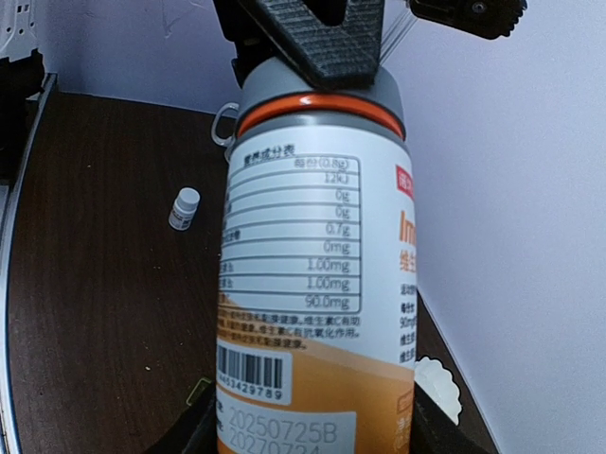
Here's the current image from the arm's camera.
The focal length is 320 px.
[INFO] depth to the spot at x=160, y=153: 0.505 m.
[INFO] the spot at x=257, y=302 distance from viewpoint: 0.064 m.
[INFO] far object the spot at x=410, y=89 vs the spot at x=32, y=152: The spot at x=410, y=89.
